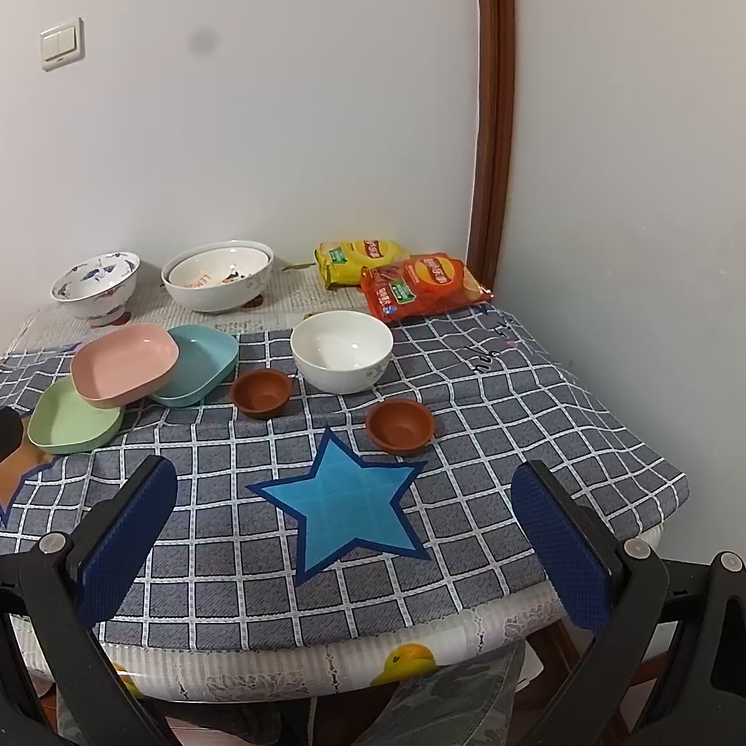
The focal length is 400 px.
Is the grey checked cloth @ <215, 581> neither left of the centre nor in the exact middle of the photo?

no

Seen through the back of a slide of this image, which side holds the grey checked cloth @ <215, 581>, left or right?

right

